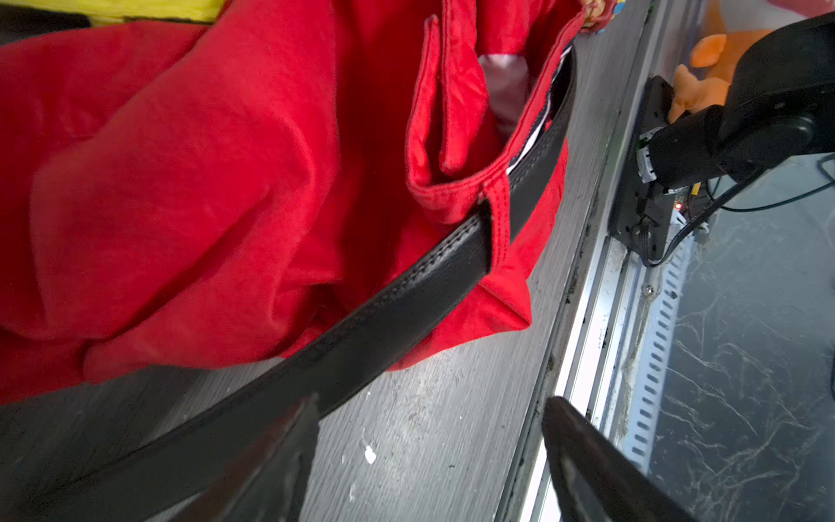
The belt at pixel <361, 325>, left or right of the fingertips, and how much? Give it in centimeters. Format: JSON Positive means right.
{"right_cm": -2.3}

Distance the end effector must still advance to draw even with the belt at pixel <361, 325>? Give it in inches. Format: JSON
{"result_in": 0.7}

